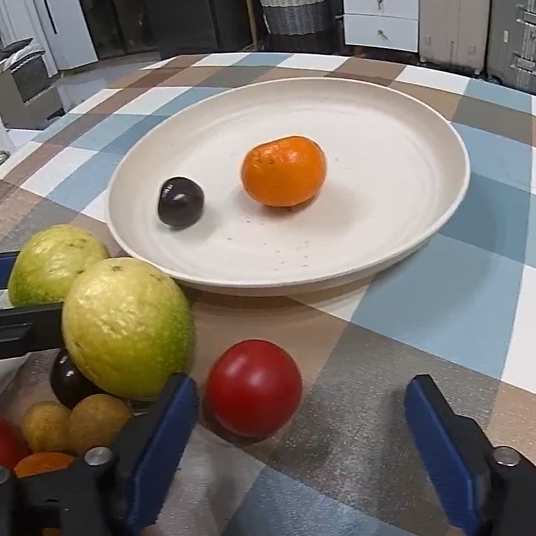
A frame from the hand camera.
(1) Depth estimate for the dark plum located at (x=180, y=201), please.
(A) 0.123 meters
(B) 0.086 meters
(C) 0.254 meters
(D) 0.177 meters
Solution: D
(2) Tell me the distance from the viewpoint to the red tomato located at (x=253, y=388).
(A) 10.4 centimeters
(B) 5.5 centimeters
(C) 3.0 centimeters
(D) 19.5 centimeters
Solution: A
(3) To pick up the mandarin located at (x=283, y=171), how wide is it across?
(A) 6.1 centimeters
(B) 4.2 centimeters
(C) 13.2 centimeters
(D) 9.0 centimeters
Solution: B
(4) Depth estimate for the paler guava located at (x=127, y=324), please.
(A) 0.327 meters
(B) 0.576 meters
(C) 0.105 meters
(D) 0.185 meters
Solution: C
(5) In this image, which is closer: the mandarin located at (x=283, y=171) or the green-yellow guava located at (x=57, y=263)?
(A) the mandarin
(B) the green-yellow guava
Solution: B
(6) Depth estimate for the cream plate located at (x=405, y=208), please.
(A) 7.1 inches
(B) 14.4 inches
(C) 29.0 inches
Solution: A
